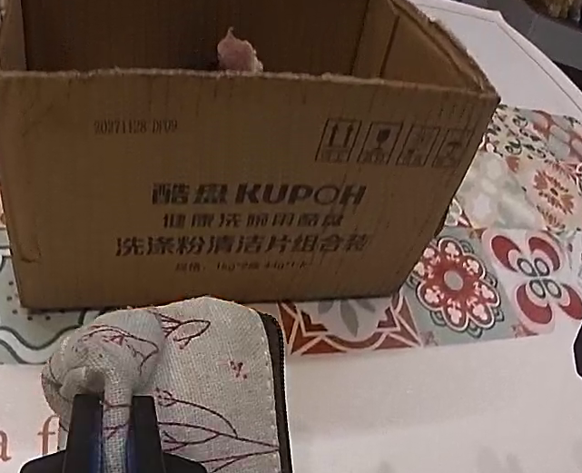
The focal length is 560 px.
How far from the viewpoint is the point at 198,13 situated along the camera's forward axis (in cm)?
33.2

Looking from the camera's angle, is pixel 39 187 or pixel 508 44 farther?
pixel 508 44

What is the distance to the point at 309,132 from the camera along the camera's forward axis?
0.24 m

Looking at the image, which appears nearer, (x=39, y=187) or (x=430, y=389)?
(x=39, y=187)

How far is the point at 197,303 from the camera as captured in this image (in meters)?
0.15

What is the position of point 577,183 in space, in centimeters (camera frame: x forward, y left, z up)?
(54.5, -31.6, 5.8)

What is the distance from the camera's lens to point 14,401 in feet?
0.81

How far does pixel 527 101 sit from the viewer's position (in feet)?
2.13

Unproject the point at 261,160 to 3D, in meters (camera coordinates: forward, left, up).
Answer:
(0.244, 0.012, 0.033)

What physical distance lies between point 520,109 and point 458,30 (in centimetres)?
19.5

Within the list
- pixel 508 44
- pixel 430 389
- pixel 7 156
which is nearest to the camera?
pixel 7 156

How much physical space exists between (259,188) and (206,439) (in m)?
0.14

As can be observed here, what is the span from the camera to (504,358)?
0.36 m

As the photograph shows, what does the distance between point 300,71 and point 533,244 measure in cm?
24.1

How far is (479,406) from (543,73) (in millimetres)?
593

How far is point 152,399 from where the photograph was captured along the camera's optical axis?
0.388ft

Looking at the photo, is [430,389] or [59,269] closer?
[59,269]

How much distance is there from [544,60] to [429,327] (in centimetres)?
60.9

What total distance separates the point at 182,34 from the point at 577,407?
364 mm

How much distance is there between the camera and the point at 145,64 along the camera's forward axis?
0.35 meters

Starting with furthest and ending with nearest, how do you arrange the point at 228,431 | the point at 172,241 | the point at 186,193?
the point at 172,241 > the point at 186,193 > the point at 228,431

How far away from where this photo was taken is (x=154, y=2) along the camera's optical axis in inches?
12.48

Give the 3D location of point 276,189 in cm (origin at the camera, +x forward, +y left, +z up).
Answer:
(25.9, 0.6, 2.2)
